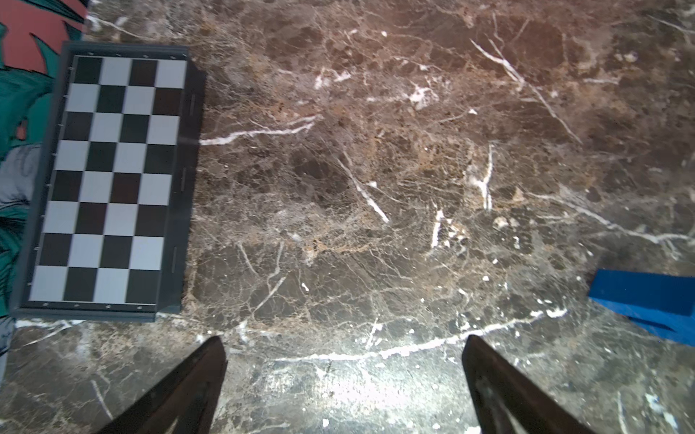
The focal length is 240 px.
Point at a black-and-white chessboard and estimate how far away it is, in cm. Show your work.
Location: (109, 179)
Opposite edges: (94, 318), (125, 45)
Span in the image = √((125 − 94)² + (318 − 45)²) = 275 px
Real span ≈ 24.5 cm
Depth = focal length × real span ÷ span in the image = 240 × 24.5 ÷ 275 = 21.4 cm
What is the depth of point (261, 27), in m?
0.29
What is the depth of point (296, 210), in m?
0.26
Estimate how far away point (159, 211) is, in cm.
22.4
